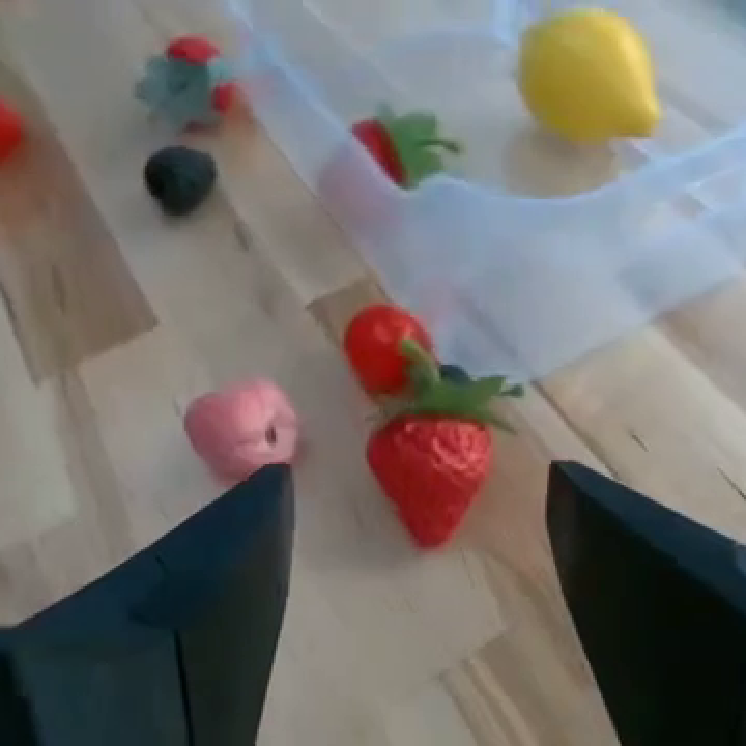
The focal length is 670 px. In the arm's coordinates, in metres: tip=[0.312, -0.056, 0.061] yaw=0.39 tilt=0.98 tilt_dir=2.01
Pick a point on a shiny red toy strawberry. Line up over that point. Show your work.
Shiny red toy strawberry: at (429, 467)
Going straight down, the gripper lands at: (426, 619)
Gap right in the picture ≈ 0.003 m
Gap up in the picture ≈ 0.030 m
Picture right, in the arm's axes = (cos(yaw), sin(yaw)) = (cos(0.39), sin(0.39)) = (0.925, 0.380)
Picture up, in the arm's axes = (-sin(yaw), cos(yaw)) = (-0.380, 0.925)
Move = gap right × picture right + gap up × picture up = 0.003 × (0.925, 0.380) + 0.030 × (-0.380, 0.925) = (-0.009, 0.029) m
Target = tip + move = (0.312, -0.056) + (-0.009, 0.029) = (0.303, -0.027) m
Length of the move = √((-0.009)² + 0.029²) = 0.030 m
Already lined up (within 0.02 m)? 0.030 ≥ 0.02, so no
